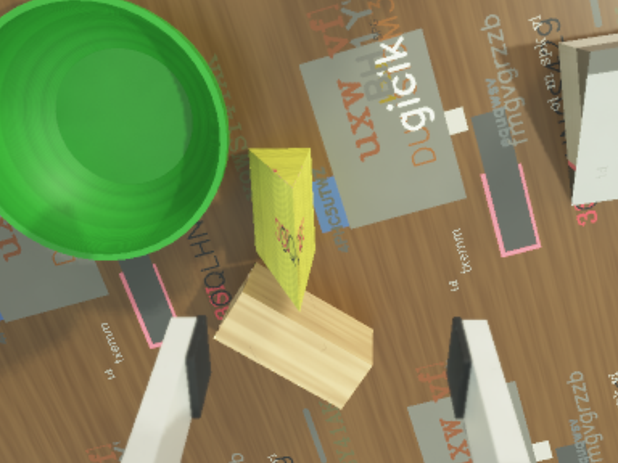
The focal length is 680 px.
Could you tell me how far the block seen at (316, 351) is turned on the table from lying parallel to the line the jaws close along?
30°
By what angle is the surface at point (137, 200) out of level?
44°
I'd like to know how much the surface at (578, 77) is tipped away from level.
90°
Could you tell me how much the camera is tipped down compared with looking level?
69°
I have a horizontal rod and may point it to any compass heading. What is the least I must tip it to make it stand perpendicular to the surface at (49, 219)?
19°
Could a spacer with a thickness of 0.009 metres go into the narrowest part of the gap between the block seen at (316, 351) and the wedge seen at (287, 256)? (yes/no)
no
